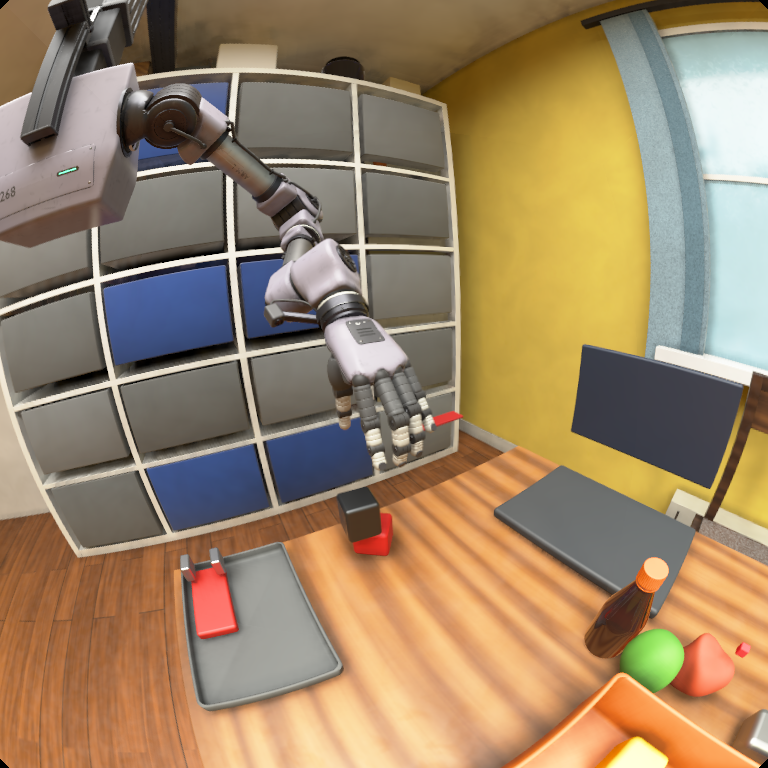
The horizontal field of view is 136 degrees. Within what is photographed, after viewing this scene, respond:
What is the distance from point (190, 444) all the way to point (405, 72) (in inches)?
106.38

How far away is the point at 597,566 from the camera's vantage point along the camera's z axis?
12.07 inches

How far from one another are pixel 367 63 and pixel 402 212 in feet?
4.235

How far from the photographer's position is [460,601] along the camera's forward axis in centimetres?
31.9

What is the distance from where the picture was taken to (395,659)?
25.1cm

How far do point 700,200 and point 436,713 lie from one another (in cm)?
152.9

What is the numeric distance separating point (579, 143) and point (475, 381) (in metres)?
1.631

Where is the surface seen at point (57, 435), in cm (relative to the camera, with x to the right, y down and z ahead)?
(-142.3, 22.4, 88.1)

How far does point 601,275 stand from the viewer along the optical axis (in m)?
1.218

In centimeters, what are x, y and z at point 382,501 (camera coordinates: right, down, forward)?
(-0.8, 62.5, 164.6)

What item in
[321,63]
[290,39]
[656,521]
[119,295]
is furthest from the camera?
[321,63]

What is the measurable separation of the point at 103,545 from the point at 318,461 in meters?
1.308

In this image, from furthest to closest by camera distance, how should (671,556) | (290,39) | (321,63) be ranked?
(321,63) > (290,39) > (671,556)

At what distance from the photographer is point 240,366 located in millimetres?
1360

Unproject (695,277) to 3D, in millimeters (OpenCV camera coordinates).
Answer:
(1143, -391, 746)

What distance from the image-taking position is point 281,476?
1490mm

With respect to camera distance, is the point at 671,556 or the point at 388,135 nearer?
the point at 671,556

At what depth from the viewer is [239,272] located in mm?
1230

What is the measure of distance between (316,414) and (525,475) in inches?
49.30

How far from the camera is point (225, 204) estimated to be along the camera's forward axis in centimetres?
113.8

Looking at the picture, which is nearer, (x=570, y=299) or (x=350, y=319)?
(x=350, y=319)

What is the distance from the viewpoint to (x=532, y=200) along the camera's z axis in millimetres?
1424

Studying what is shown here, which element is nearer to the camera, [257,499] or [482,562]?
[482,562]
